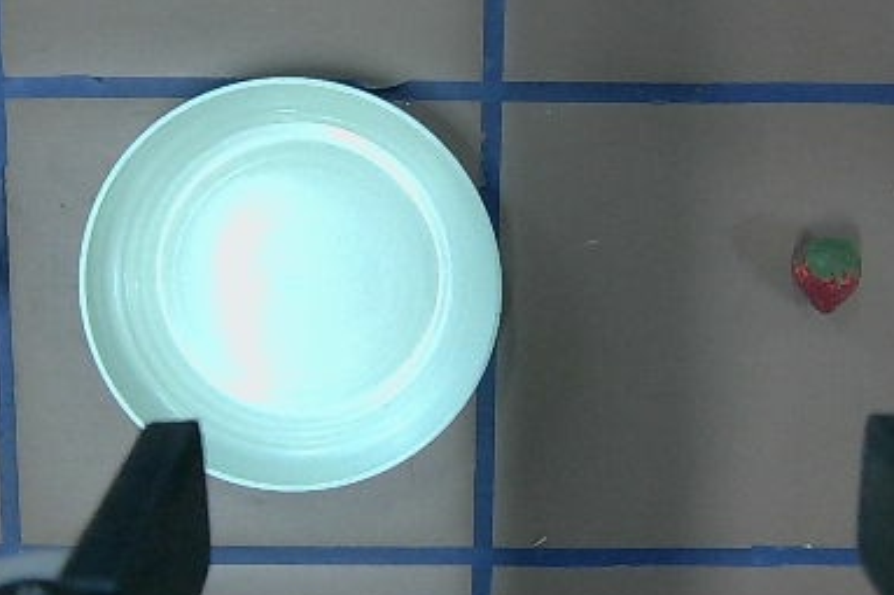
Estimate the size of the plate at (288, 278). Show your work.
Actual span ≈ 19.6 cm
Edge pixels: (78, 284), (500, 284)
Span in pixels = 500 - 78 = 422 px
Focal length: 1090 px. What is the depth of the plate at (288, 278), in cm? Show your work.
Distance from the camera = focal length × actual span / span in pixels = 1090 × 19.6 / 422 = 50.6 cm
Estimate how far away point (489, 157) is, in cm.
52.7
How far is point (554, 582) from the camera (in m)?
0.56
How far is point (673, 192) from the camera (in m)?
0.53
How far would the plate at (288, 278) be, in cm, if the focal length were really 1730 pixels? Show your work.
Distance from the camera = focal length × actual span / span in pixels = 1730 × 19.6 / 422 = 80.4 cm
